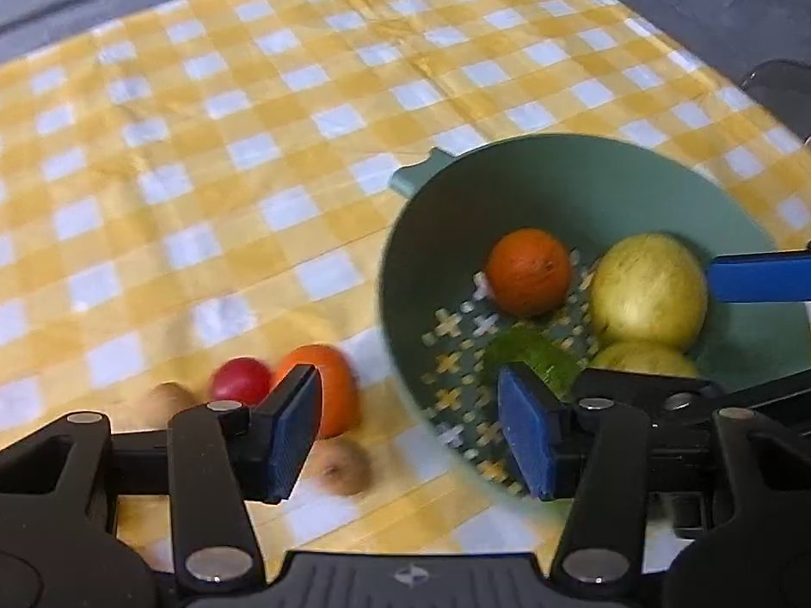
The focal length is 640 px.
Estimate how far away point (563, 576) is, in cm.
5.9
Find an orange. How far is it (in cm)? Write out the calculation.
Pixel: (528, 269)
Edge pixels: (515, 231), (544, 312)
Size in the image = sqrt((544 - 515)^2 + (312 - 231)^2) = 86 px
True size: about 4.4 cm
Distance = focal length * true size / size in the image = 640 * 4.4 / 86 = 32.7 cm
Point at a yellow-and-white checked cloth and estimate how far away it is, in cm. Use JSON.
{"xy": [160, 196], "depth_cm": 37.9}
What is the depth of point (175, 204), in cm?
37.6
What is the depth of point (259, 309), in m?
0.331
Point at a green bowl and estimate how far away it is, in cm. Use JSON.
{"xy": [595, 192], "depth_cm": 33.0}
